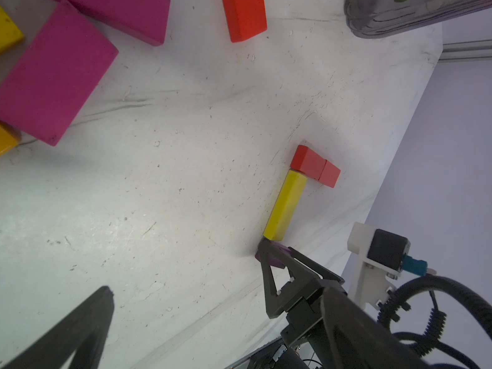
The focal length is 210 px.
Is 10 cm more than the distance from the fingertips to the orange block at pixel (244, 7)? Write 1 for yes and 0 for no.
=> 0
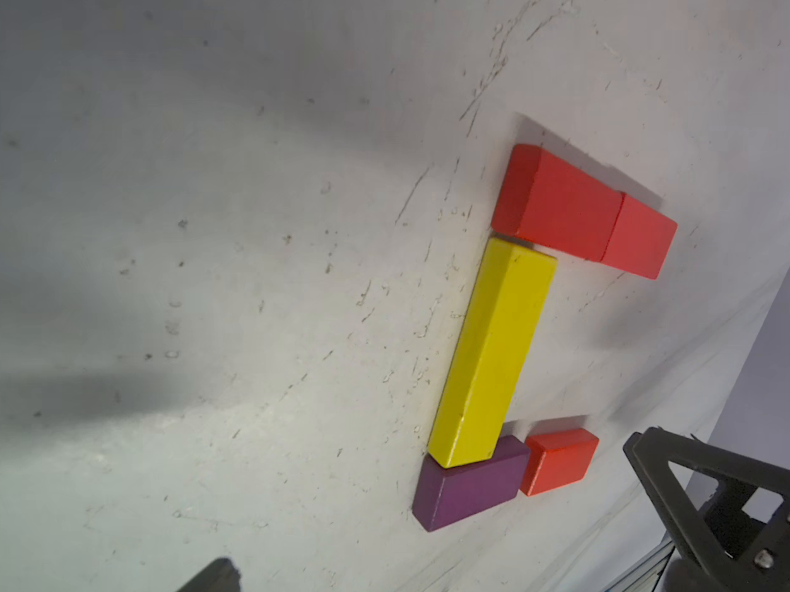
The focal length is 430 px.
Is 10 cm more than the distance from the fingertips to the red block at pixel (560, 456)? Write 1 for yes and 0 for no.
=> 0
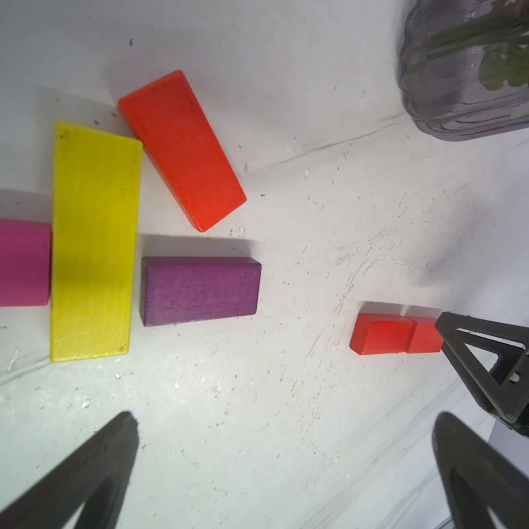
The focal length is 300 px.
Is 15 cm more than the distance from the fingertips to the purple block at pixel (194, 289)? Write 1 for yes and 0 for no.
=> 1
